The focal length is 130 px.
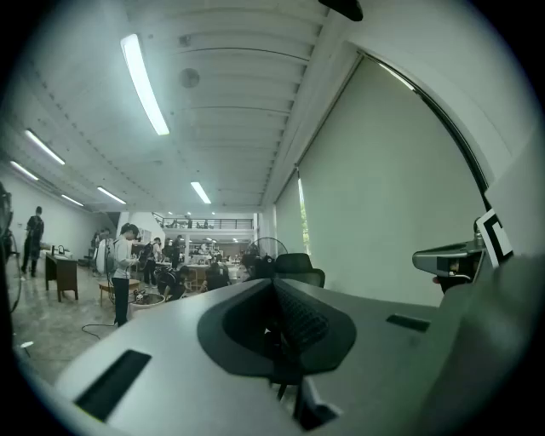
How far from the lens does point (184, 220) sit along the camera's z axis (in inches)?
160.65

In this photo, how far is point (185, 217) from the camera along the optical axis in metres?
4.106

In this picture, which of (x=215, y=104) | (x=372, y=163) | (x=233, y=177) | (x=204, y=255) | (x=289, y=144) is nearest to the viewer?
(x=372, y=163)

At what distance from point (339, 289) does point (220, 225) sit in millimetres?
4039

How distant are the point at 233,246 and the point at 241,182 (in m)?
2.230

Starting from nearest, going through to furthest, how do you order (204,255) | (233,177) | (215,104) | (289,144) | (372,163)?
(372,163) → (215,104) → (289,144) → (233,177) → (204,255)

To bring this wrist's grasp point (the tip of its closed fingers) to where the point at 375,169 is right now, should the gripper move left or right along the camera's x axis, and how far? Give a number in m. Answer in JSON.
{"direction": "right", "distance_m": 0.782}

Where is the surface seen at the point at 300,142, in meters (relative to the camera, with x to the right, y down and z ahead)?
(0.432, -1.163, 1.832)

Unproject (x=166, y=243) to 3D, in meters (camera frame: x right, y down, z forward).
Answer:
(-3.768, 0.966, 3.784)

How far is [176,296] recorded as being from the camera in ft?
7.188

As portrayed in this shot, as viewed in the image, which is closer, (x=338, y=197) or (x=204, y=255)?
(x=338, y=197)

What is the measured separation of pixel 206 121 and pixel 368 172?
2151mm

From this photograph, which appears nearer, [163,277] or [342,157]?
[342,157]

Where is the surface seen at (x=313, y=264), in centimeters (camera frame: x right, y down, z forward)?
(56.9, 65.7, 167.5)

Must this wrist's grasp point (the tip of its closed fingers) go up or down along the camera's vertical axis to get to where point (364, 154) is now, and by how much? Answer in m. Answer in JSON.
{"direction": "up", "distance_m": 0.577}

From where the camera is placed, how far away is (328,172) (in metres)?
1.414

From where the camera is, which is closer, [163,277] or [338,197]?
[338,197]

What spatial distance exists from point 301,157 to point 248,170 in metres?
1.287

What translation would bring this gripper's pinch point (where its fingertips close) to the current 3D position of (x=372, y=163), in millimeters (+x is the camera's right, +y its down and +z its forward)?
(776, -470, 712)

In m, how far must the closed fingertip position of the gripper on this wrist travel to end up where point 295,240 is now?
2.271

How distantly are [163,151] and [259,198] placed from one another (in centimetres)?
295.3

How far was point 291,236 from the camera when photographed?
252.0cm

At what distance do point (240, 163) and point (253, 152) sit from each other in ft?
1.401

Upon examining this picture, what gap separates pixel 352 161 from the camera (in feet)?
3.412

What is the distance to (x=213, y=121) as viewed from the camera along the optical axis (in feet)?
5.098

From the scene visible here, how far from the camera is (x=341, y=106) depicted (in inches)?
41.22

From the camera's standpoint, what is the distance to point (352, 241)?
1037 mm
